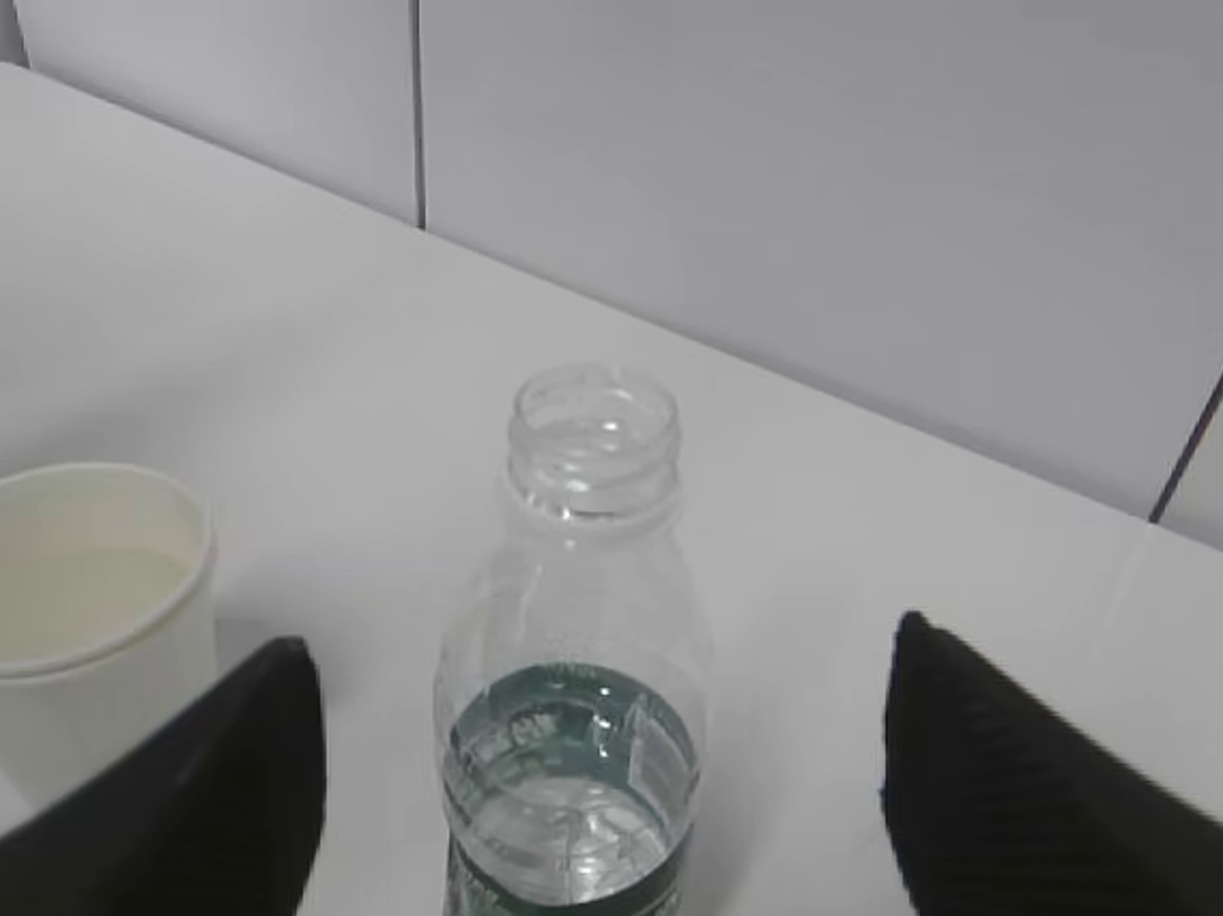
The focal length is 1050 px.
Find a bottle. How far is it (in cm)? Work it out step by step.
Location: (572, 708)
Edge pixels: (434, 693), (703, 707)
Span in pixels = sqrt((703 - 434)^2 + (707 - 693)^2) = 269 px
Physical span ≈ 5.7 cm
Distance from the camera = focal length * physical span / span in pixels = 1050 * 5.7 / 269 = 22.2 cm
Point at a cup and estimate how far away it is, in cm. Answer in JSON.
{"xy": [69, 628], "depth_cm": 29.2}
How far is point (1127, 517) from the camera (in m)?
0.45
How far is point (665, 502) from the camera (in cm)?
18.0
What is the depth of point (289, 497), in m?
0.43
